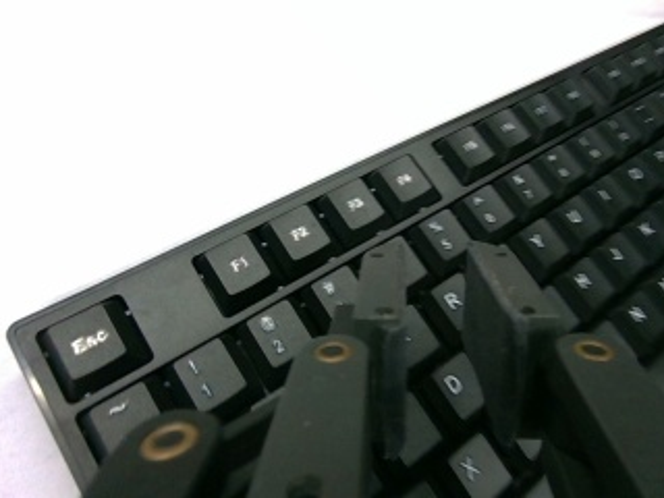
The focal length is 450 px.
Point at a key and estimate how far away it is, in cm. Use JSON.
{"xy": [299, 241], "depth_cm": 12.6}
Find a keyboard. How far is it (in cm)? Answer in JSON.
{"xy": [644, 171], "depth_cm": 17.2}
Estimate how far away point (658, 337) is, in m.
0.145
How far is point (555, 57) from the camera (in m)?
0.223
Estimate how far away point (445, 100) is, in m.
0.194
